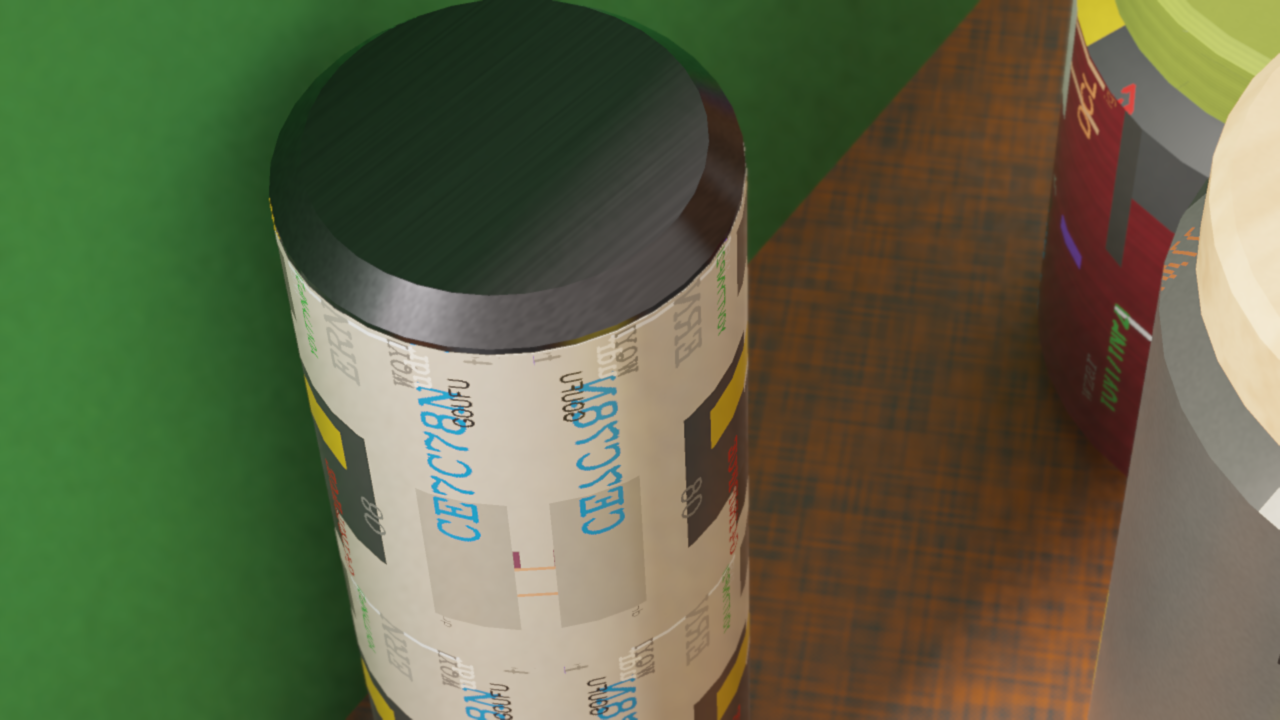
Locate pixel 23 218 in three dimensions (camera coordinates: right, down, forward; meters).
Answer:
(-0.065, -0.015, 0.296)

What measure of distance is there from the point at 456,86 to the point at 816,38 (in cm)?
15.1

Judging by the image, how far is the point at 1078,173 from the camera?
1.341ft

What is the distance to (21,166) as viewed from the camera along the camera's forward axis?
29.2 cm

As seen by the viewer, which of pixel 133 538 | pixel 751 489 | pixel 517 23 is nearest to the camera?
pixel 517 23

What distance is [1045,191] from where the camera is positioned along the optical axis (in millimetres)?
480

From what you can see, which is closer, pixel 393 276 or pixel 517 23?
pixel 393 276

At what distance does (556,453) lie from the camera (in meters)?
0.31

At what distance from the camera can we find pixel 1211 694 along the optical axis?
0.32m

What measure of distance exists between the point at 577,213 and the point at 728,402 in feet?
0.12

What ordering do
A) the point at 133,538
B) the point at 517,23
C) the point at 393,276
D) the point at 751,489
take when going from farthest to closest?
the point at 751,489 → the point at 133,538 → the point at 517,23 → the point at 393,276

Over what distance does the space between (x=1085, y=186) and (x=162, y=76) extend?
155 millimetres

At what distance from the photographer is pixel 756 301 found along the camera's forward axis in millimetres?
467

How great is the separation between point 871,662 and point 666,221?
140 millimetres

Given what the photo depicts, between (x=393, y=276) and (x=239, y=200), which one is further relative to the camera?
(x=239, y=200)

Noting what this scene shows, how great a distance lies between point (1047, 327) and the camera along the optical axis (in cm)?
44.4

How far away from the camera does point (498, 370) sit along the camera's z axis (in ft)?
0.97

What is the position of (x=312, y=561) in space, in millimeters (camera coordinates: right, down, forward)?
(-45, 28, 387)

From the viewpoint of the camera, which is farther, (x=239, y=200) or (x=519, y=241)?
(x=239, y=200)

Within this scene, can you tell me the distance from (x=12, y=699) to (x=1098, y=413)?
0.18 metres

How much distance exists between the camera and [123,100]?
11.89 inches

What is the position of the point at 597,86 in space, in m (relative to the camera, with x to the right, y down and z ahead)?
(-0.005, -0.031, 0.312)

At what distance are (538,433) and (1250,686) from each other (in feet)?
0.27
